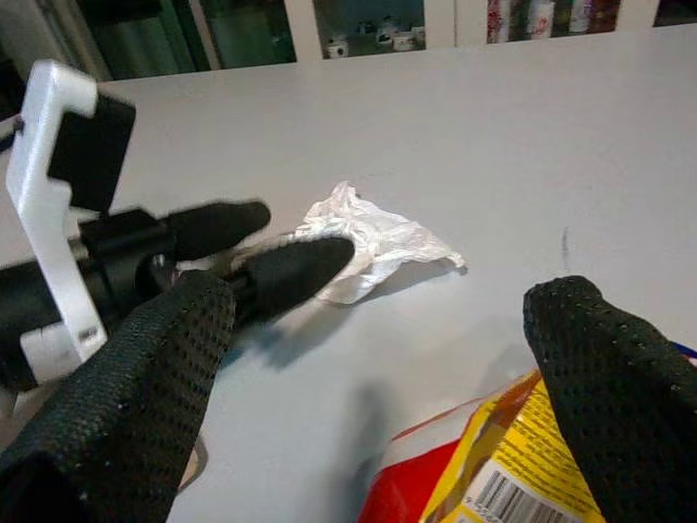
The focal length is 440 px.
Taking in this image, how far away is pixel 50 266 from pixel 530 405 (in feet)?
0.520

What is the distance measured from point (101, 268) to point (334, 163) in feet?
0.685

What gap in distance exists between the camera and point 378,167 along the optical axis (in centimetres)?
32.2

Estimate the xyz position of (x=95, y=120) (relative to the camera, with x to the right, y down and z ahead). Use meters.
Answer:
(-0.086, -0.046, 0.149)

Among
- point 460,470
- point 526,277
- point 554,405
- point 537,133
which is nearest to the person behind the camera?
point 554,405

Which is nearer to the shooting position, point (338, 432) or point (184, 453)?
point (184, 453)

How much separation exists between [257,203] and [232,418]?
117 mm

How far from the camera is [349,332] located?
19.7 cm

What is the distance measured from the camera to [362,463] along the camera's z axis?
14.8cm

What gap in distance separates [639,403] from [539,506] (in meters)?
0.065

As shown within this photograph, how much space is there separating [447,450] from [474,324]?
7.3 cm

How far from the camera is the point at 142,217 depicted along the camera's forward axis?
186 millimetres

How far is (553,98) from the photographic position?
1.215 ft

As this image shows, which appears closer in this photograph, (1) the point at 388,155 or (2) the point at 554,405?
(2) the point at 554,405

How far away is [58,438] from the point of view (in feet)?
0.175

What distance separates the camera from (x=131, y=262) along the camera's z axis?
0.169 meters

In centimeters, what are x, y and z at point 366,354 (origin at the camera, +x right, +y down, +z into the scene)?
(0.8, 4.2, 18.6)

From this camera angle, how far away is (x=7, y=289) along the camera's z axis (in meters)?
0.153

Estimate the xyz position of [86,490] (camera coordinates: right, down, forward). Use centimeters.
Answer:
(-3.1, 2.8, 5.2)

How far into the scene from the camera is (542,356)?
91mm

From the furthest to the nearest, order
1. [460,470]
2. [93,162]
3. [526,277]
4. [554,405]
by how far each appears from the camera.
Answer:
[526,277] → [93,162] → [460,470] → [554,405]

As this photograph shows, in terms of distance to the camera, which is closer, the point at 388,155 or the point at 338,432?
the point at 338,432

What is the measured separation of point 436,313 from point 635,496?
0.434 feet
